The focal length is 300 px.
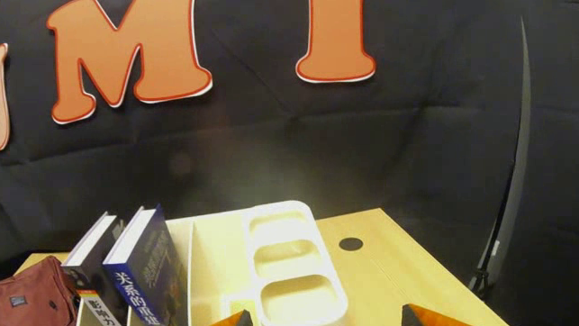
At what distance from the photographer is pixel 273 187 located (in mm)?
622

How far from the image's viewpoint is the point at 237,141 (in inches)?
22.07

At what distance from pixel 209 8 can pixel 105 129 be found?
32.3 cm

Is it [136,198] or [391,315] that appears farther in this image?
[136,198]

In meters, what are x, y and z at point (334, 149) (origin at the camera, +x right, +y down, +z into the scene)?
(0.096, -0.035, 0.613)

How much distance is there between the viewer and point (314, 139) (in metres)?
0.592

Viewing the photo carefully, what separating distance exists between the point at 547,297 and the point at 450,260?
1.183ft

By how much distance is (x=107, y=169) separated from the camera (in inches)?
20.79

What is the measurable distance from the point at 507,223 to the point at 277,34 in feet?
2.624

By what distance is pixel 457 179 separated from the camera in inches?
26.63

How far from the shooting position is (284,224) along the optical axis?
1.358 ft

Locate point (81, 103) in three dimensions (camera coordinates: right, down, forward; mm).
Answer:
(-412, -144, 450)

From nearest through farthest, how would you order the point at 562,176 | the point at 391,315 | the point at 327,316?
the point at 327,316
the point at 391,315
the point at 562,176

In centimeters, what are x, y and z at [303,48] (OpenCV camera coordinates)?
(2.1, -24.4, 50.2)

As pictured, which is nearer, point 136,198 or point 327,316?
point 327,316

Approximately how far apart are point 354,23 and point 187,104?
0.361 meters

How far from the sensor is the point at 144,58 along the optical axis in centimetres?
44.8

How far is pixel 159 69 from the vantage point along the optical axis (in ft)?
1.523

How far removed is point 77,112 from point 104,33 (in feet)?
0.589

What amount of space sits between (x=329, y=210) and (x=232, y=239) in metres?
0.314

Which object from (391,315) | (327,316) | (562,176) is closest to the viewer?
(327,316)

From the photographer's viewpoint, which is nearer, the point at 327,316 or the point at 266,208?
the point at 327,316

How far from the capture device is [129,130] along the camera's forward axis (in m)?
0.502
